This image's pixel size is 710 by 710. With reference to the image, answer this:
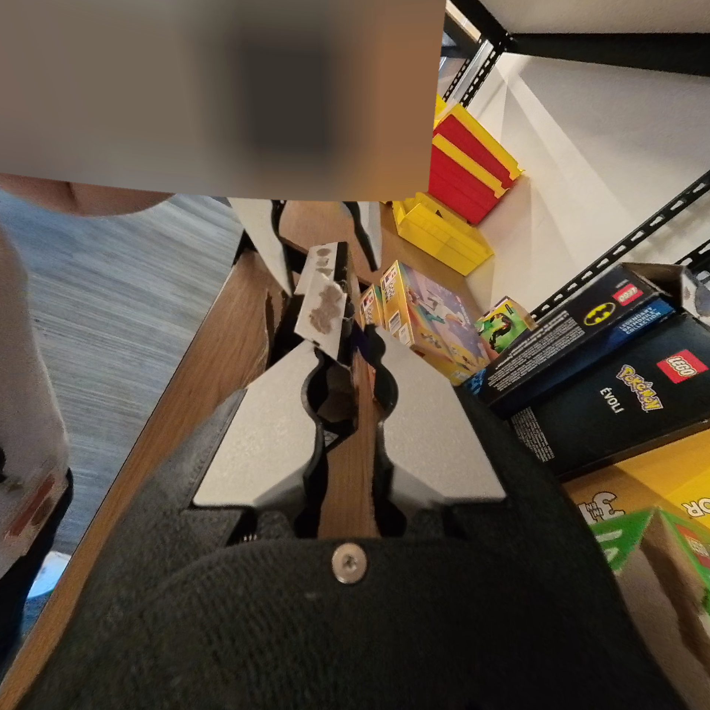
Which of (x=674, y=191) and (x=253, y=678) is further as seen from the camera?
(x=674, y=191)

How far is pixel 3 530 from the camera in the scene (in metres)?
0.28

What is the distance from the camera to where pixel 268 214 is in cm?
16.2

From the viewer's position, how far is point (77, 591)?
0.16 meters

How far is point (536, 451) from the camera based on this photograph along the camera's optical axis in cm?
28.9

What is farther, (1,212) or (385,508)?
(1,212)

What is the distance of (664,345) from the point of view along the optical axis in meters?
0.23

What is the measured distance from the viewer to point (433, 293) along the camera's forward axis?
0.45 m

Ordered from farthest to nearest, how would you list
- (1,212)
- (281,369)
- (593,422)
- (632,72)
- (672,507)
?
(1,212)
(632,72)
(593,422)
(672,507)
(281,369)

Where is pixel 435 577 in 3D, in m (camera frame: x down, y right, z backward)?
(0.036, 0.013, -0.048)

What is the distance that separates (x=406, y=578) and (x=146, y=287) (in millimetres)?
2111

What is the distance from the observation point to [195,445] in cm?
7.6

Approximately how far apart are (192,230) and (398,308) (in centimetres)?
241.7

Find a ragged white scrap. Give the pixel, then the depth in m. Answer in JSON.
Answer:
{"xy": [322, 303], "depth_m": 0.136}

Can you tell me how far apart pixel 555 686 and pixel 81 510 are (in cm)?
146.7

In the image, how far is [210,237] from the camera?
2.30 m

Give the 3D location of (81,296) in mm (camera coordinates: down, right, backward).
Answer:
(-292, -1360, -1486)

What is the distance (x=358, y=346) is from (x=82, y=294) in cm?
194.8
